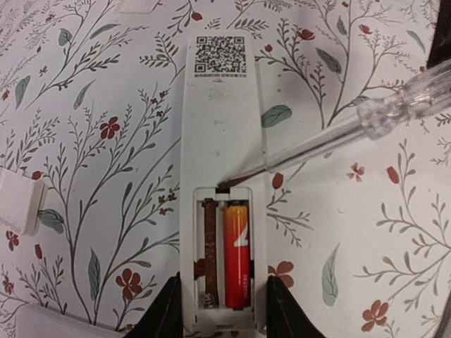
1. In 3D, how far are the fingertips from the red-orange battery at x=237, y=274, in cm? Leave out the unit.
1.1
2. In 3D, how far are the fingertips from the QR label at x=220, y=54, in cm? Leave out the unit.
10.9
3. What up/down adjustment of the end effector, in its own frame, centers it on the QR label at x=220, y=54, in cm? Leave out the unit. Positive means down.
-8.9
